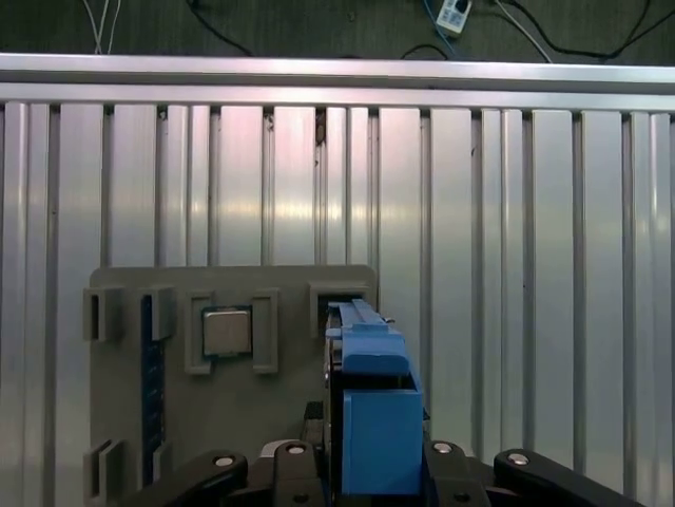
[request] Is the disk seen at (x=375, y=412) or the small square chip seen at (x=225, y=332) the nearer one?
[reply] The disk
[request] How far apart, point to point, are the small square chip seen at (x=225, y=332) and the disk seen at (x=375, y=412)? No need to be exact. Spell it out.
[reply] Twenty centimetres
[request] How far from the camera would you say pixel (x=532, y=118) is? No need to be exact. Spell it out.
[reply] Thirty-three centimetres
